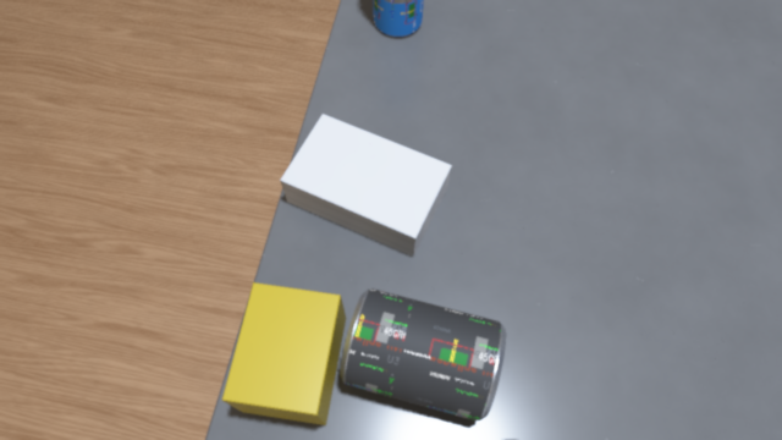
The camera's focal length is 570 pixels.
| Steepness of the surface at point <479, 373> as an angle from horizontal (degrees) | 19 |
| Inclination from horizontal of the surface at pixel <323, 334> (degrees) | 0 |
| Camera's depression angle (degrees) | 64 |
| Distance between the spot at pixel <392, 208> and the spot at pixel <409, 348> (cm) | 13.0 |
